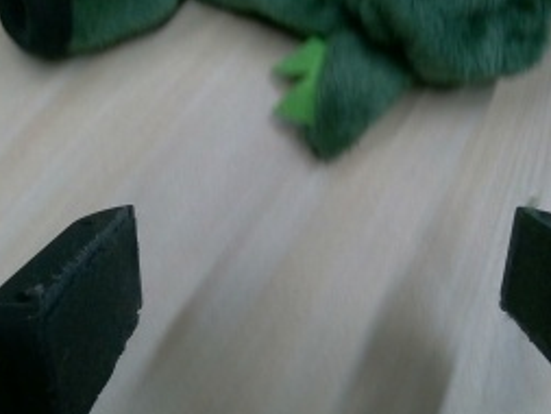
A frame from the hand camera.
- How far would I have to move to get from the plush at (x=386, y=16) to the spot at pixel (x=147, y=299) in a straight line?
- It's about 0.102 meters.
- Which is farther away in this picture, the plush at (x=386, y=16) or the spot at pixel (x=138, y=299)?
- The plush at (x=386, y=16) sits farther back.
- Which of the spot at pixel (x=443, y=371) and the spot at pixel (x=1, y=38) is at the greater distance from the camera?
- The spot at pixel (x=1, y=38) lies farther out.
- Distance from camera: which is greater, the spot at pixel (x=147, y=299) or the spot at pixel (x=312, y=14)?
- the spot at pixel (x=312, y=14)
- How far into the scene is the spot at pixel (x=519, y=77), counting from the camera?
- Looks like 0.157 meters.
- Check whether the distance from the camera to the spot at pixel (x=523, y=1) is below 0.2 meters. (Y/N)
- Y.
